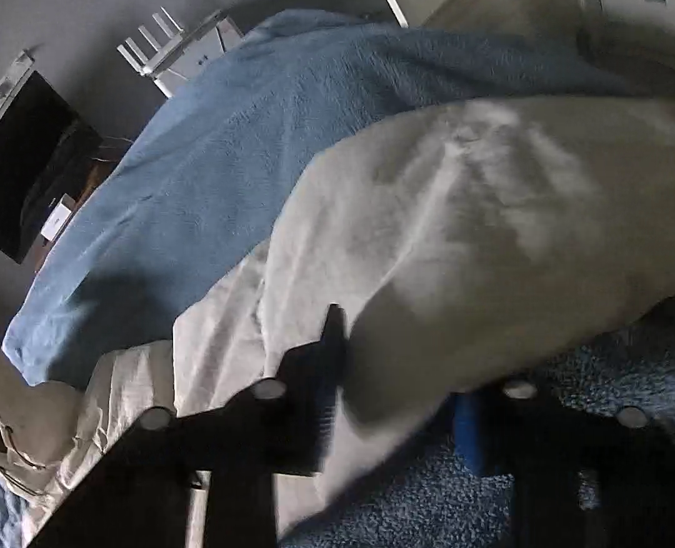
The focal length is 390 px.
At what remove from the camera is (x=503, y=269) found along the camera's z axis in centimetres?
10.9

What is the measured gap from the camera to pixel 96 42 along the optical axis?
1.129 metres

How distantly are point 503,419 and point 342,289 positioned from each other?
0.310ft

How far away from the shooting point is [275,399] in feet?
0.276

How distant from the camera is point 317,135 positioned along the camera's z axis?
24.6 cm

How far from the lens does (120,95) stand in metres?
1.284

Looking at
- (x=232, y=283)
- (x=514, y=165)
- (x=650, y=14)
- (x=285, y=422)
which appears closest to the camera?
(x=285, y=422)

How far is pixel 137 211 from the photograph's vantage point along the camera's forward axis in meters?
0.376

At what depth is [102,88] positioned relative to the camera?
1.227 metres

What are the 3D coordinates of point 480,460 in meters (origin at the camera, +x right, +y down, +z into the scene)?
(0.028, 0.040, 0.071)

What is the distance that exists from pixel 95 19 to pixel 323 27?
50.95 inches

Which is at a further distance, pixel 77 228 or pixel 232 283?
pixel 77 228

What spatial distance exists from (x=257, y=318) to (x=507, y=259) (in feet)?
0.485

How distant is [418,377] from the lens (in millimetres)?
104

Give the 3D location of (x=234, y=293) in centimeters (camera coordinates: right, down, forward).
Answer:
(-6.8, 1.4, 24.8)

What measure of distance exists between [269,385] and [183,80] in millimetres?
1480

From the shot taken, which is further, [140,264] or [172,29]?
[172,29]

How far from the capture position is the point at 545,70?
0.197 m

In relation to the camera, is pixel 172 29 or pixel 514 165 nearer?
pixel 514 165

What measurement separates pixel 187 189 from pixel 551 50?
0.326 meters

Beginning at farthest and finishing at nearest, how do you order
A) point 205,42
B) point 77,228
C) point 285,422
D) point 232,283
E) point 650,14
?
point 205,42 → point 650,14 → point 77,228 → point 232,283 → point 285,422

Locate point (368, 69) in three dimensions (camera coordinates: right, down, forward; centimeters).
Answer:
(1.8, -13.6, 23.2)

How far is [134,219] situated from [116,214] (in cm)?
16.8
